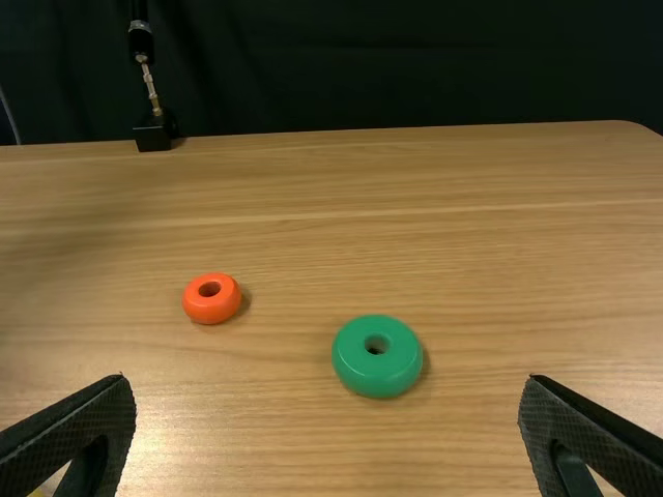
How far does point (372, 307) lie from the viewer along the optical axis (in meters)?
0.312

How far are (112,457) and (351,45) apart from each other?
26.15 inches

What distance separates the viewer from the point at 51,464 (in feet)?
0.225

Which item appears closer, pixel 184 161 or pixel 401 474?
pixel 401 474

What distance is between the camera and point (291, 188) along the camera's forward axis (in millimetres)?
465

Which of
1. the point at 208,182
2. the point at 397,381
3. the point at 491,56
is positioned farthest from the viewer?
the point at 491,56

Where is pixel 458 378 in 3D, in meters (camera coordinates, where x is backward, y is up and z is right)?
(-0.259, -0.083, 0.086)

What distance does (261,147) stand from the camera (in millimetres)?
562

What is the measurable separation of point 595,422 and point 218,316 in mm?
260

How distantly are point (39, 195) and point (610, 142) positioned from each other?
0.734 metres

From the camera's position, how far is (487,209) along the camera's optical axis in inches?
16.38

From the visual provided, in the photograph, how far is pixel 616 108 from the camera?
663 millimetres

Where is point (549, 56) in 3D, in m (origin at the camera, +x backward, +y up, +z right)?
(-0.624, 0.305, 0.353)

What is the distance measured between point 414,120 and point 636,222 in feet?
1.285

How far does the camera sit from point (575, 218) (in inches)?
15.61

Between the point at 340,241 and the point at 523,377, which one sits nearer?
the point at 523,377

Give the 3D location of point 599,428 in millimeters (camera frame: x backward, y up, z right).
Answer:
(-67, -30, 46)

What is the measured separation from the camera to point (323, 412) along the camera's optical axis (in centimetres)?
24.3

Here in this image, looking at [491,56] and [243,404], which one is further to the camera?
[491,56]

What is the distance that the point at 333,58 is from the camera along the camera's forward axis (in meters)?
0.644

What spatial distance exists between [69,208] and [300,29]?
426 millimetres

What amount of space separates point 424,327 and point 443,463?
0.097 meters

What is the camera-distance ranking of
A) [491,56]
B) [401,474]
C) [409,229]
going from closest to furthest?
[401,474] → [409,229] → [491,56]
